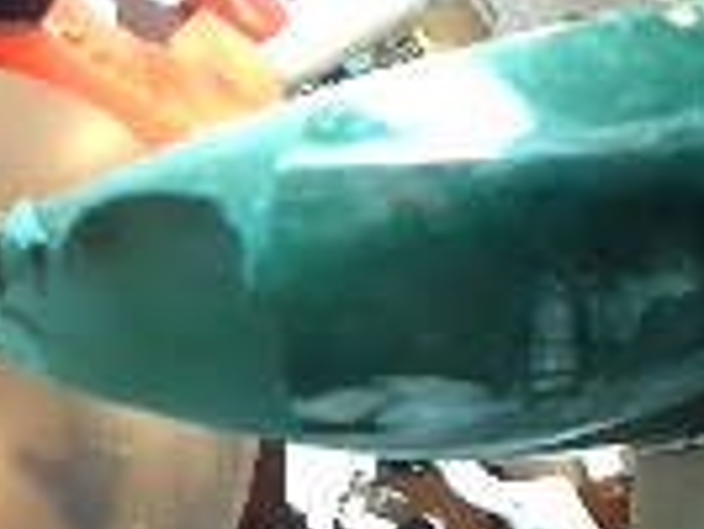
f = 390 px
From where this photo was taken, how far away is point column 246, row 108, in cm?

Point column 246, row 108 sits about 205.2 centimetres away.

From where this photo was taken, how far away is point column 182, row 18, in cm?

Point column 182, row 18 sits about 267.2 centimetres away.

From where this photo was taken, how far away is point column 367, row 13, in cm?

Point column 367, row 13 sits about 285.0 centimetres away.

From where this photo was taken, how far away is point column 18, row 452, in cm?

Point column 18, row 452 sits about 33.5 centimetres away.

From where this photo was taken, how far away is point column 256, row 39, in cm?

Point column 256, row 39 sits about 295.4 centimetres away.

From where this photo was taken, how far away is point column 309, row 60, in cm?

Point column 309, row 60 sits about 305.7 centimetres away.

